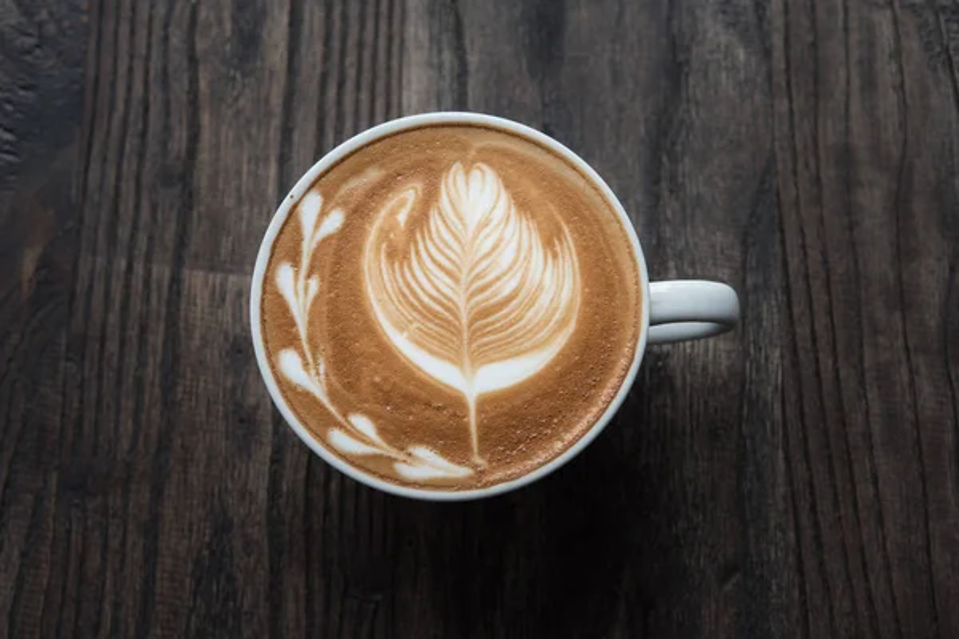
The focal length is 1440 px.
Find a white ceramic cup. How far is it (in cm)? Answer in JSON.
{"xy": [657, 304], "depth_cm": 36.1}
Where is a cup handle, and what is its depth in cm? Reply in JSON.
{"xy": [691, 310], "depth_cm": 36.3}
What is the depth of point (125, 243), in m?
0.410
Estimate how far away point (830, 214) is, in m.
0.413
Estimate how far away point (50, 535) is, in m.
0.403
